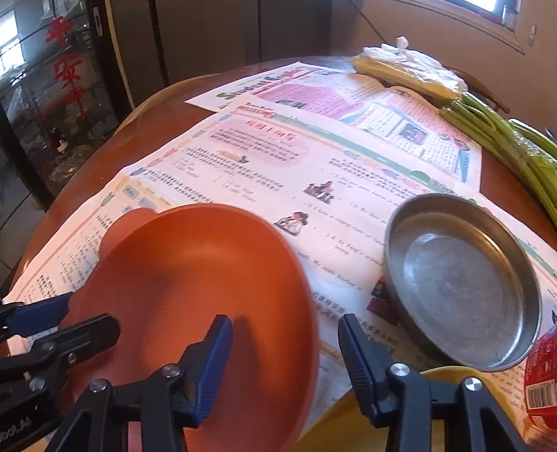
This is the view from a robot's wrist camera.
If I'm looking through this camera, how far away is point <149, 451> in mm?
38
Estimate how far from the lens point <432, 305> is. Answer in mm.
133
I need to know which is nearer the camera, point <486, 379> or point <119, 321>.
point <486, 379>
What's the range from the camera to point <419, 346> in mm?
114
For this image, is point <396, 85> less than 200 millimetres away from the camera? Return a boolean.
false
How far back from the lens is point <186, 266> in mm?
147
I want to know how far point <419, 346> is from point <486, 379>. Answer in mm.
46
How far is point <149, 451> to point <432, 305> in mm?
159
